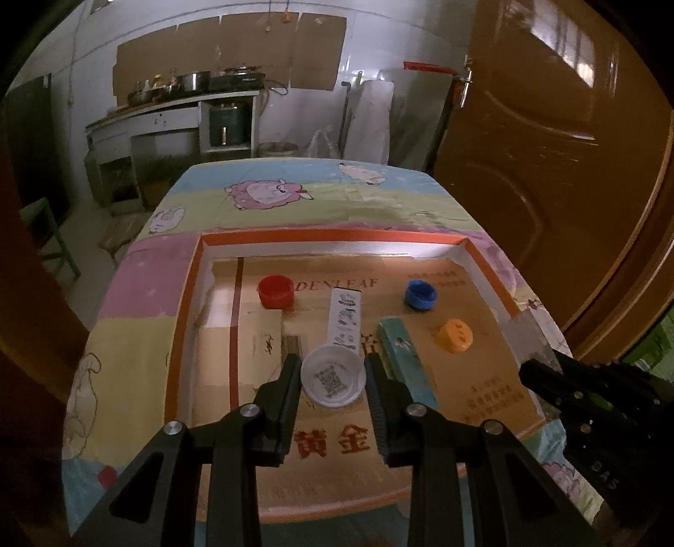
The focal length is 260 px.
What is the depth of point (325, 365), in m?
0.116
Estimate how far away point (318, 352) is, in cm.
11.8
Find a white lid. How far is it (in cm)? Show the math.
Pixel: (333, 373)
Opposite edges: (333, 344), (333, 407)
Span in pixels = 407 - 344 = 63 px
Physical span: about 2.9 cm
Distance from the camera = focal length * physical span / span in pixels = 260 * 2.9 / 63 = 12.0 cm
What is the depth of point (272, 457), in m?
0.066
